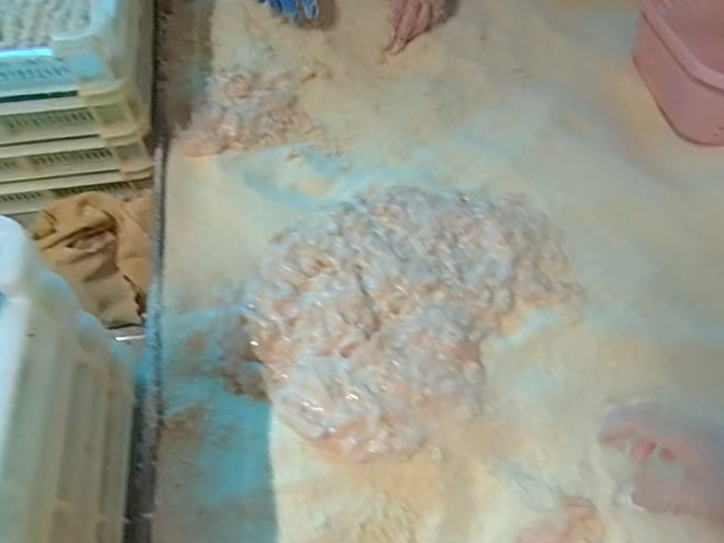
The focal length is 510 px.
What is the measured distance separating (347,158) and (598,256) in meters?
0.329

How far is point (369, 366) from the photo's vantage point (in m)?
0.479

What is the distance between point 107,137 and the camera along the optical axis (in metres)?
0.582

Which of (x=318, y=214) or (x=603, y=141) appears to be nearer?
(x=318, y=214)

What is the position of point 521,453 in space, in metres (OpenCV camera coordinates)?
(0.150, 0.171, 0.483)

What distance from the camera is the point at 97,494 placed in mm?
349

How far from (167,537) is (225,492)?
0.055 meters

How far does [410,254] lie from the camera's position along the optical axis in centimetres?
55.5

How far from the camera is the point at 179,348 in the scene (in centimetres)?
50.2

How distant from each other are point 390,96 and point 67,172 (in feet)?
1.399

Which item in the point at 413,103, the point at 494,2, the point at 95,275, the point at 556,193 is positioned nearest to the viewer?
the point at 95,275

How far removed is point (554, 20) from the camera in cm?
85.8

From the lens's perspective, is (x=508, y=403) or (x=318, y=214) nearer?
(x=508, y=403)

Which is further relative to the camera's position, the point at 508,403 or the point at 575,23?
the point at 575,23

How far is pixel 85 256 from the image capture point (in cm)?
54.9

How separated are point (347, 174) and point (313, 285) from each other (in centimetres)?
19.1

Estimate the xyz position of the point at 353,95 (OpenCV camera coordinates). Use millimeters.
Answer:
(-12, -247, 718)

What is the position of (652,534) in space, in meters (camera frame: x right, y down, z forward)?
(0.246, 0.222, 0.434)

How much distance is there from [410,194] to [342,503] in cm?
33.7

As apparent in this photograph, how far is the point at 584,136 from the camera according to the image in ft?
2.206

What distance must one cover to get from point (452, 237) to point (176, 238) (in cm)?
30.7

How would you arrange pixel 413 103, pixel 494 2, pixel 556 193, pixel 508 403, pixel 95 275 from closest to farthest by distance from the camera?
pixel 508 403, pixel 95 275, pixel 556 193, pixel 413 103, pixel 494 2

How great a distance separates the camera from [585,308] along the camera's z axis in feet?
1.812
